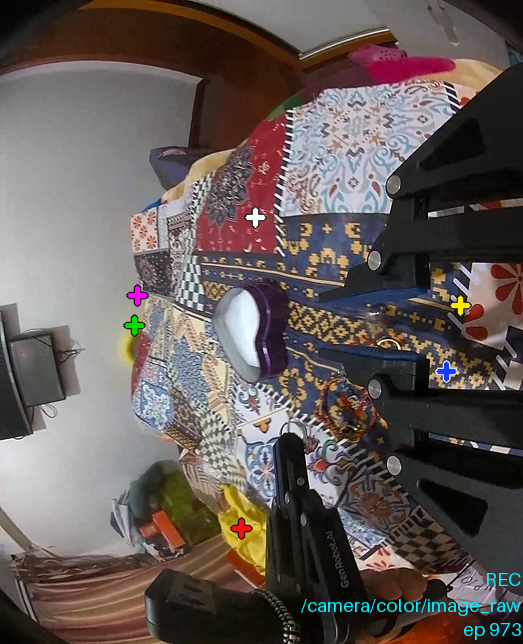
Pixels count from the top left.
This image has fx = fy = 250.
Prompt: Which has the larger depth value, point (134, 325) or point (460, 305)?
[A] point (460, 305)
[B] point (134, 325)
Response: B

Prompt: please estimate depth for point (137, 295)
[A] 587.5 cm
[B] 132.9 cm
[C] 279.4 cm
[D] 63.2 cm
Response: B

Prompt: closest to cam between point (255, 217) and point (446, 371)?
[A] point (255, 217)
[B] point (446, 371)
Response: B

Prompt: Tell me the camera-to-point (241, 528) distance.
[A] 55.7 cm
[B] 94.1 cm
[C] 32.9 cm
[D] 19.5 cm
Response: A

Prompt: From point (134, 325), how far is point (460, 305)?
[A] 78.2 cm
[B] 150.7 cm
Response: B

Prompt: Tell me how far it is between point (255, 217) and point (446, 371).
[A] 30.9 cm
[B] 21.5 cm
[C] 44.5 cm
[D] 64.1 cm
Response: B

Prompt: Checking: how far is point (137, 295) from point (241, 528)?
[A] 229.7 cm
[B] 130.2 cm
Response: B

